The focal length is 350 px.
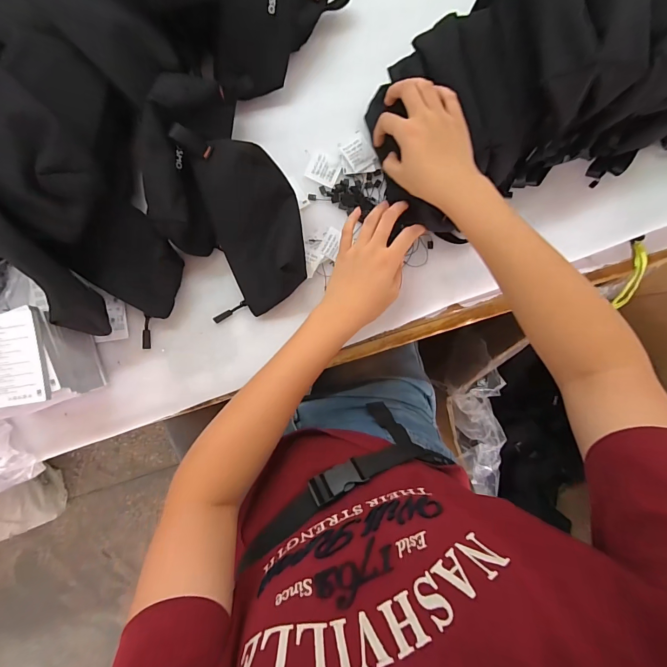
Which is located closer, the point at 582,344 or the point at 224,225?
the point at 582,344

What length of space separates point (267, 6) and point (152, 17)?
12.4 cm

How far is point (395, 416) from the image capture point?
46.4 centimetres

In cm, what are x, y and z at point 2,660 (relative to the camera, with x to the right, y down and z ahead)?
(-115.7, 114.3, 122.1)

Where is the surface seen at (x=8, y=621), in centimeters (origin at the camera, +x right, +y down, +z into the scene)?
(-112.5, 99.6, 120.7)

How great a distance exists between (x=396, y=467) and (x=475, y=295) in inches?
9.71

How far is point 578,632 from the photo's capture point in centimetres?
17.8

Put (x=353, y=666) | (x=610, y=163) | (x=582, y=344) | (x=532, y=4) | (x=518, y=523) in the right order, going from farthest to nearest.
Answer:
(x=610, y=163), (x=532, y=4), (x=582, y=344), (x=518, y=523), (x=353, y=666)

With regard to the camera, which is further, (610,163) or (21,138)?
(610,163)

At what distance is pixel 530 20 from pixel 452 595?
1.611ft

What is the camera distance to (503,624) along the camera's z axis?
7.51 inches

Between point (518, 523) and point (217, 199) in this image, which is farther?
point (217, 199)

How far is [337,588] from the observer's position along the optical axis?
23.1cm

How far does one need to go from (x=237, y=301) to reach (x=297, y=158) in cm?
20.1

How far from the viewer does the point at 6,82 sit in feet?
1.043

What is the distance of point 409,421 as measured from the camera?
471mm

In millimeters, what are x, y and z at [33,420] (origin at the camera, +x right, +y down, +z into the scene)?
(-363, 105, 422)

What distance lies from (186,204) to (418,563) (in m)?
0.403

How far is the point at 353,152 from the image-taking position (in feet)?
1.457

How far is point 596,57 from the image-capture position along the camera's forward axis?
12.28 inches

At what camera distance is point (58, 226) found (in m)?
0.347

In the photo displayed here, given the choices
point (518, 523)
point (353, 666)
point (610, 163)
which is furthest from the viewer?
point (610, 163)

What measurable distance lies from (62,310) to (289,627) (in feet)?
1.144
